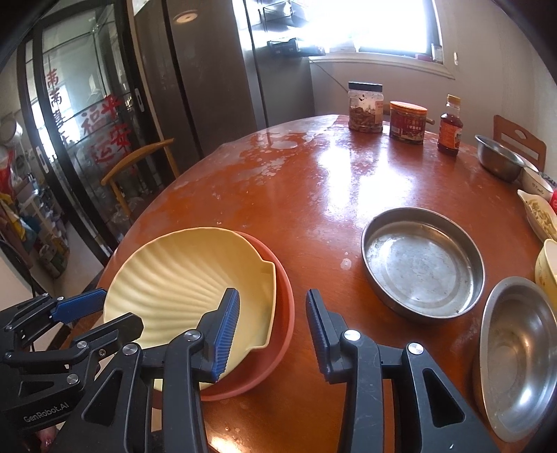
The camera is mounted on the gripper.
Operator: What is the distance between the camera and the cream plate at (185,279)?
A) 8.8 centimeters B) 18.7 centimeters
Robot: B) 18.7 centimeters
Operator: How much distance separates the camera from the spot at pixel (257,303)?
A) 30.8 centimeters B) 16.6 centimeters C) 9.0 centimeters D) 57.0 centimeters
Robot: B) 16.6 centimeters
Operator: What is the depth value of the flat steel pan at (421,261)?
A) 38.6 centimeters B) 18.0 centimeters
Robot: B) 18.0 centimeters
Operator: I want to know how far the spot at pixel (156,184) is from the camera.
A) 589.2 centimeters B) 80.0 centimeters C) 155.7 centimeters D) 302.9 centimeters
Robot: C) 155.7 centimeters
